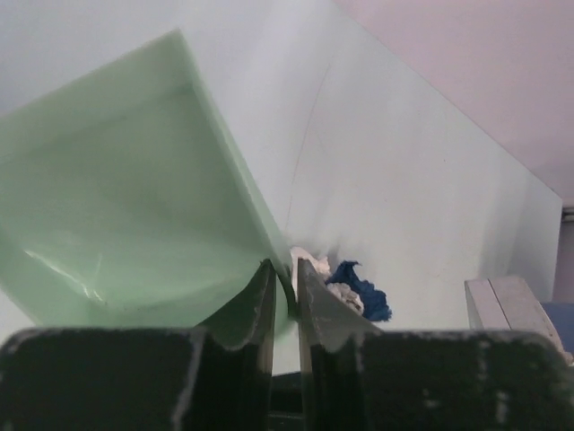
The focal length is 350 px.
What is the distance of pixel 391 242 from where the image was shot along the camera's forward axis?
520 mm

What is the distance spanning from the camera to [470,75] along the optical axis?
539mm

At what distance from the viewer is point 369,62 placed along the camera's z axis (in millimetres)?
522

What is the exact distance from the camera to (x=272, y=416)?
0.173 m

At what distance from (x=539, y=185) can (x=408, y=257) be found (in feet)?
1.422

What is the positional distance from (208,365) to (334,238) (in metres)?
0.433

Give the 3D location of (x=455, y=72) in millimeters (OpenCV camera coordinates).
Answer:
(258, -228, 542)

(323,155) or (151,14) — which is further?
(323,155)

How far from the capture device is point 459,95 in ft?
1.917

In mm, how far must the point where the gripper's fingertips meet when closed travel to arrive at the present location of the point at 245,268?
51

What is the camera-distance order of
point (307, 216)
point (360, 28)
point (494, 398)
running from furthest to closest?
point (360, 28) → point (307, 216) → point (494, 398)

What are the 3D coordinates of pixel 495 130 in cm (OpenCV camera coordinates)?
(37.8, -16.1, 63.8)

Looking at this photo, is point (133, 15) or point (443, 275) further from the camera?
point (443, 275)

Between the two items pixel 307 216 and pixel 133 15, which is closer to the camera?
pixel 133 15

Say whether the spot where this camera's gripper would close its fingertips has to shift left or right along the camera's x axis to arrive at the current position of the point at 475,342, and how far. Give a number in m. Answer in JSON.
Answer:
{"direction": "right", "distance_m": 0.020}

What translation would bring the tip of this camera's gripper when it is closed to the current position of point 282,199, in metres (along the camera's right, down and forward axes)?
(-0.007, -0.041, 0.285)

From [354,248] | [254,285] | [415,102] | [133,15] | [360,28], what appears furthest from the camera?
[415,102]

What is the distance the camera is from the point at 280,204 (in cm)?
43.2

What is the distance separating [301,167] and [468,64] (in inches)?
12.17

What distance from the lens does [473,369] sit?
1.28 inches

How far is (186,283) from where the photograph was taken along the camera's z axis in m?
0.199

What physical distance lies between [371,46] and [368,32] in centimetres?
2.0

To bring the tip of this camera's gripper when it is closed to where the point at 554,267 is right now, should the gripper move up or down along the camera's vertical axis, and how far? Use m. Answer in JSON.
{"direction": "down", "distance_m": 0.088}

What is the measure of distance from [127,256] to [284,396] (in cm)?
11.6

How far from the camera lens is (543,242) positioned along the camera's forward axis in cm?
74.0

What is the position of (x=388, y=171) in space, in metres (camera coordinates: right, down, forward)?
(0.149, -0.071, 0.528)

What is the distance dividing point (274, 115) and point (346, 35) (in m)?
0.182
